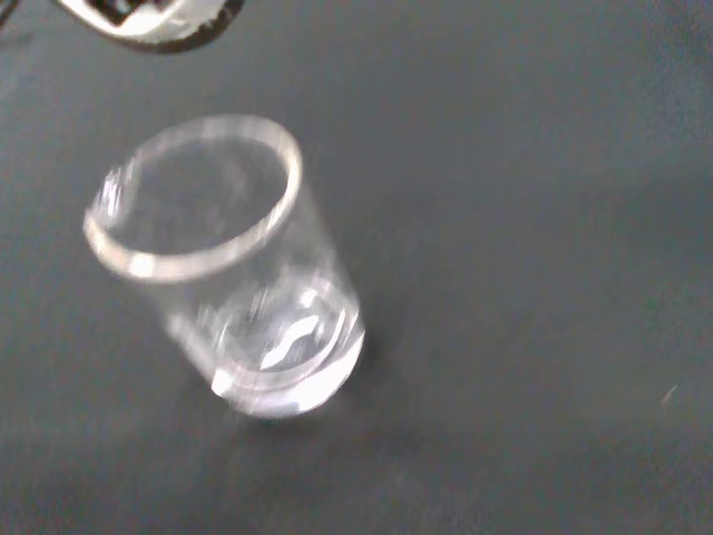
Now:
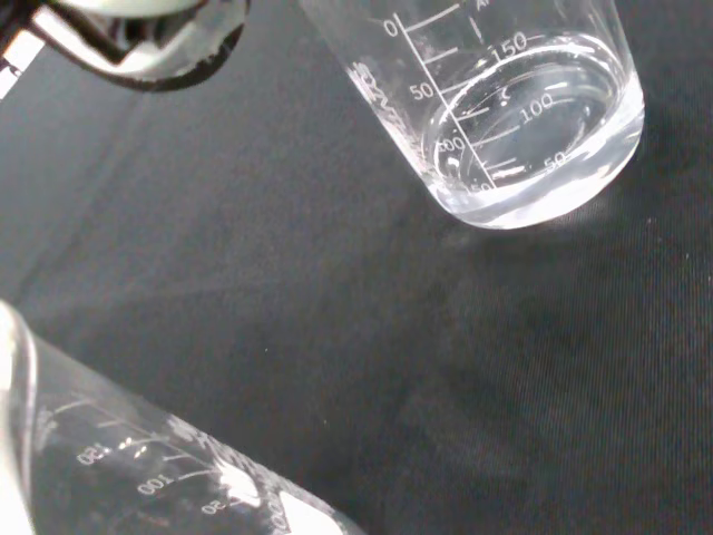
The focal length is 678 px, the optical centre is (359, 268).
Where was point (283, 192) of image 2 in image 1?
[77, 350]
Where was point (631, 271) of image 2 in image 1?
[350, 457]
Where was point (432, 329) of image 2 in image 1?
[212, 495]
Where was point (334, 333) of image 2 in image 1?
[129, 494]
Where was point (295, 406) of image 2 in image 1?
out of view
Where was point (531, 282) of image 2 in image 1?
[286, 460]
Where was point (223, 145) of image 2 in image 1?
[10, 288]
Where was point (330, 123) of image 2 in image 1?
[122, 288]
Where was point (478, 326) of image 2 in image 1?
[247, 494]
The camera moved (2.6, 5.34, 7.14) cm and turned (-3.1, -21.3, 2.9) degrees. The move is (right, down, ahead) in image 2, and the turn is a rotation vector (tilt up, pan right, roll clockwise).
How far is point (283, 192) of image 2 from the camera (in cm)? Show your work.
Same point in image 1: (77, 350)
Lens distortion: small
Corrected for the turn = (77, 350) rotated by (3.1, 21.3, -2.9) degrees = (348, 315)
Disparity in y = 315 - 192 = 123 px
Pixels from centre = 315 - 268 = 47 px
Depth = (focal length * move down - pixels from centre * move ahead) / disparity = (678 * 5.34 - 47 * 7.14) / 123 = (3620.52 - 335.58) / 123 = 3284.94 / 123 = 26.7 cm
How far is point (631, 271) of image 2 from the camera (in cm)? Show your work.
Same point in image 1: (350, 457)
Lens distortion: small
Corrected for the turn = (350, 457) rotated by (3.1, 21.3, -2.9) degrees = (621, 423)
Disparity in y = 423 - 271 = 152 px
Pixels from centre = 423 - 268 = 155 px
Depth = (focal length * move down - pixels from centre * move ahead) / disparity = (678 * 5.34 - 155 * 7.14) / 152 = (3620.52 - 1106.7) / 152 = 2513.82 / 152 = 16.5 cm
